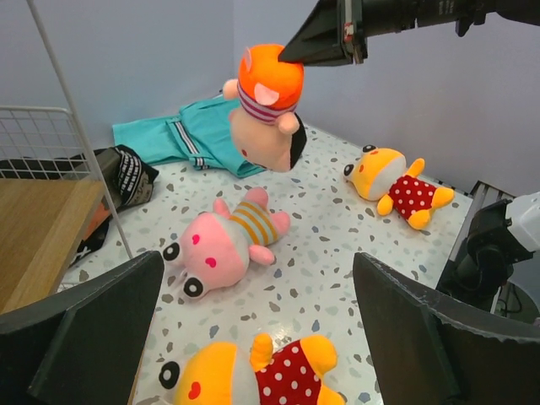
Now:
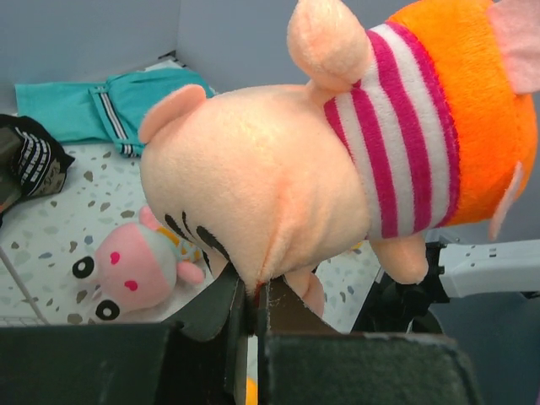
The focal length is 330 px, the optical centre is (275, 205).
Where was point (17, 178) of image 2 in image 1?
[117, 189]
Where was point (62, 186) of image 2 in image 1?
[150, 196]
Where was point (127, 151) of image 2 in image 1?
[200, 163]
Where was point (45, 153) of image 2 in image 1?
[137, 166]
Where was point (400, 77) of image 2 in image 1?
out of view
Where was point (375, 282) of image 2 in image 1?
[450, 260]
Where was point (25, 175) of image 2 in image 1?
[123, 185]
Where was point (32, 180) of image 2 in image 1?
[128, 190]
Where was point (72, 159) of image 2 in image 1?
[157, 172]
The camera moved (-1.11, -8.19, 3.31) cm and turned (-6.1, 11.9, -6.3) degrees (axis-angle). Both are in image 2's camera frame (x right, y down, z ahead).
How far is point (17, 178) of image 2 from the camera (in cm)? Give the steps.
Same point in image 1: (117, 189)
Lens distortion: small
With the camera's turn undone = (117, 189) rotated by (6.1, -11.9, 6.3) degrees = (24, 125)
Disparity in y = 125 - 178 = -53 px
Pixels from centre = 125 - 205 = -80 px
Depth = (focal length * move down - pixels from centre * move ahead) / disparity = (330 * (-8.19) - (-80) * 3.31) / (-53) = (-2702.7 - (-264.8)) / (-53) = -2437.9 / (-53) = 46.0 cm
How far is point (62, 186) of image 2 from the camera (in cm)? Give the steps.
Same point in image 1: (150, 196)
Lens distortion: small
With the camera's turn undone = (150, 196) rotated by (6.1, -11.9, 6.3) degrees = (66, 138)
Disparity in y = 138 - 186 = -48 px
Pixels from centre = 138 - 205 = -67 px
Depth = (focal length * move down - pixels from centre * move ahead) / disparity = (330 * (-8.19) - (-67) * 3.31) / (-48) = (-2702.7 - (-221.77)) / (-48) = -2480.93 / (-48) = 51.7 cm
